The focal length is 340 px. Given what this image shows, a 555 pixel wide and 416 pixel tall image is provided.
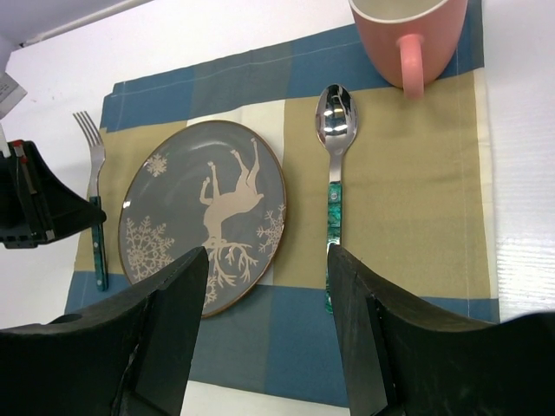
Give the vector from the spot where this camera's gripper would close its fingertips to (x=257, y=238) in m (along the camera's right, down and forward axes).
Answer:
(-0.016, 0.008, 0.182)

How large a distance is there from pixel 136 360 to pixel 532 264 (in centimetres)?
27.4

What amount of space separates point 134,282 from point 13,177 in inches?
5.96

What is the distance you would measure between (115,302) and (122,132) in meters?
0.44

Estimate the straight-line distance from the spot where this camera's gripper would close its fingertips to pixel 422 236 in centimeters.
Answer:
17.9

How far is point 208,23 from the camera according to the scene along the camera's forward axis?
459 mm

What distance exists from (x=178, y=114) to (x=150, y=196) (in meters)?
0.11

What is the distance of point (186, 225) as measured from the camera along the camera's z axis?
37.8 cm

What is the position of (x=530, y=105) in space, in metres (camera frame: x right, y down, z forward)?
(0.202, -0.085, 0.272)

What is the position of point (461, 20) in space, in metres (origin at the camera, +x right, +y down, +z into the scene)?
(0.136, -0.142, 0.252)

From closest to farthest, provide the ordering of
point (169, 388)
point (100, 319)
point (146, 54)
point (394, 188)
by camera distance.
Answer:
point (100, 319) → point (169, 388) → point (394, 188) → point (146, 54)

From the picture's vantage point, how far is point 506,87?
28.4 cm

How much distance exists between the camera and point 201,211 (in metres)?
0.38

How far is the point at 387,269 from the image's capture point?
0.28 m

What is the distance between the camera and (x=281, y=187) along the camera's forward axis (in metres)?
0.33

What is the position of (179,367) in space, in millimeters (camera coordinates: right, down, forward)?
(-31, 49, 107)

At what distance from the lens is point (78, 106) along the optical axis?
1.761 feet

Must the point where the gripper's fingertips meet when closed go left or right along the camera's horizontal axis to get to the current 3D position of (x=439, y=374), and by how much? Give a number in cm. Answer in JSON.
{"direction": "right", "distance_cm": 3.0}

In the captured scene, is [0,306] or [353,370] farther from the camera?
[0,306]

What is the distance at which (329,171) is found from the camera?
325 mm

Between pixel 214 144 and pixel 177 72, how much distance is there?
148mm

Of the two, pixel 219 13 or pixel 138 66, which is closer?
pixel 219 13

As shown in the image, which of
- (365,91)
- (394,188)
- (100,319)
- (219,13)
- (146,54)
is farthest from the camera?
(146,54)

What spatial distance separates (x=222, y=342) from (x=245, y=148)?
0.20 m

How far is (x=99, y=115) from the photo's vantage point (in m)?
0.51

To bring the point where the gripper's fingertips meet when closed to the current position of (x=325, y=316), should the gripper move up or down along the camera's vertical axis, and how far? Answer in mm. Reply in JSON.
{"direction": "down", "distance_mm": 73}

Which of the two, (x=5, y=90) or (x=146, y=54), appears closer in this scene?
(x=5, y=90)
